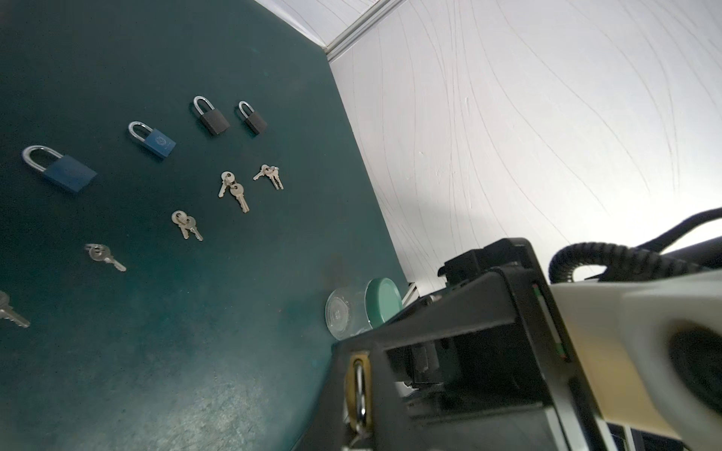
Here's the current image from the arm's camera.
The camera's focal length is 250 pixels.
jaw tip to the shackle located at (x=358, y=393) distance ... 0.4 in
